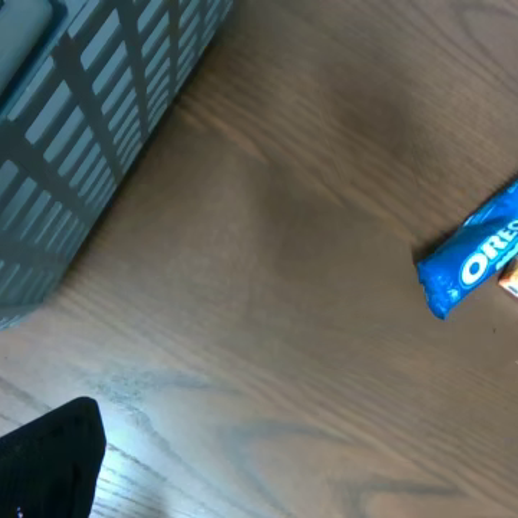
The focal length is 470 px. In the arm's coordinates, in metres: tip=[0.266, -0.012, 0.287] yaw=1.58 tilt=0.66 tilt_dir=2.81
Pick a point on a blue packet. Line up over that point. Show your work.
Blue packet: at (497, 230)
Spot straight below the gripper: (228, 356)
Error right in the image ≈ 0.226 m
Error up in the image ≈ 0.110 m
Image right, in the arm's axes = (cos(yaw), sin(yaw)) = (cos(1.58), sin(1.58)) = (-0.009, 1.000)
Image up, in the arm's axes = (-sin(yaw), cos(yaw)) = (-1.000, -0.009)
Move = error right × image right + error up × image up = 0.226 × (-0.009, 1.000) + 0.110 × (-1.000, -0.009) = (-0.112, 0.225) m
New position = tip + move = (0.266, -0.012) + (-0.112, 0.225) = (0.154, 0.213) m
Length of the move = √((-0.112)² + 0.225²) = 0.251 m
Lined up before moving (within 0.02 m)? 0.251 ≥ 0.02, so no
